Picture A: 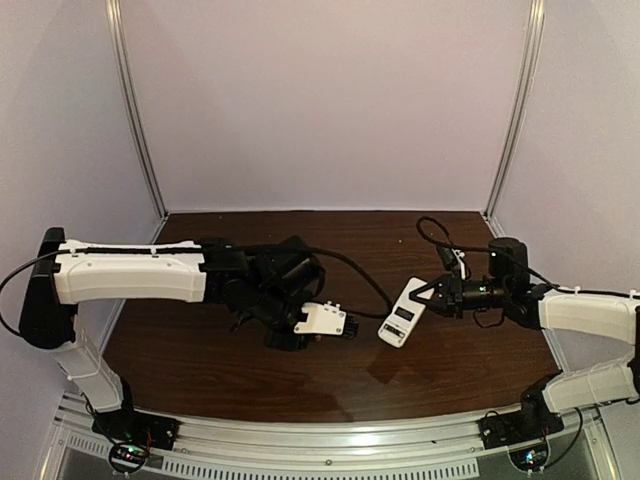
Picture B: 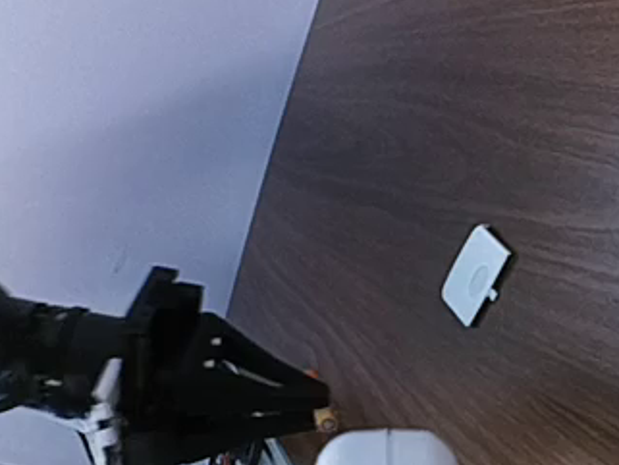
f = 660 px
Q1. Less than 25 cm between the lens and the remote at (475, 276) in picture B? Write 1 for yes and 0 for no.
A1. 0

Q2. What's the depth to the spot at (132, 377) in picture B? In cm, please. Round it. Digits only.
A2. 29

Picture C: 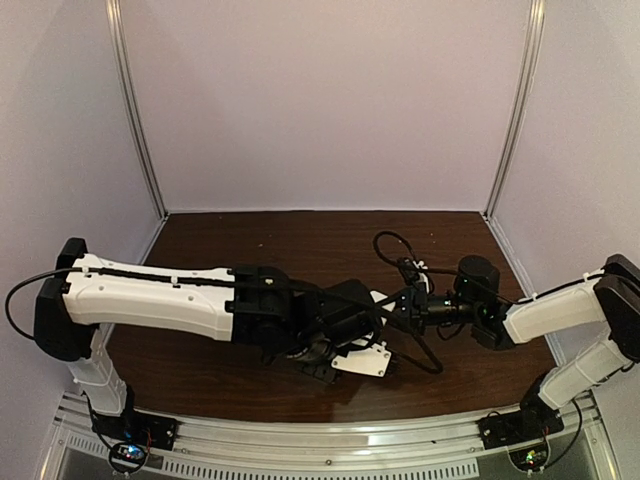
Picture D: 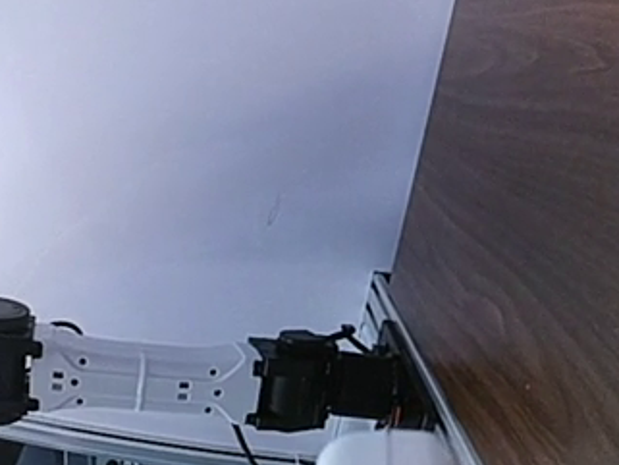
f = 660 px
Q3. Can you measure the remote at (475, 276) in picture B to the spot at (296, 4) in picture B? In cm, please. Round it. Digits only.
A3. 58

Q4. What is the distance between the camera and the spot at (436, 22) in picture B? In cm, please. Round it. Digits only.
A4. 47

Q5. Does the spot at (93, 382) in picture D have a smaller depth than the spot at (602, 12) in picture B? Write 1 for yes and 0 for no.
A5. 0

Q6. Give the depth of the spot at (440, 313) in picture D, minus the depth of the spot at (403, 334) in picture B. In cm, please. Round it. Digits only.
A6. 14

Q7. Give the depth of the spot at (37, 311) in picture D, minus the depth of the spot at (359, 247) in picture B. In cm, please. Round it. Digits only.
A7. 28

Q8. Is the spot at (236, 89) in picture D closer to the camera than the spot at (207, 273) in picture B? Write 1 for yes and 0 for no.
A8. 1

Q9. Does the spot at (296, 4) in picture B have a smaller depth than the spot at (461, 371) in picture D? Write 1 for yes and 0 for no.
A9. 0

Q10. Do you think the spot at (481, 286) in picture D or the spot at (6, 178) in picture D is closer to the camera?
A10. spot at (481, 286) in picture D

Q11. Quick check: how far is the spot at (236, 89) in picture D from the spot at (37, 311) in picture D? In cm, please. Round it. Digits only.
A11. 37

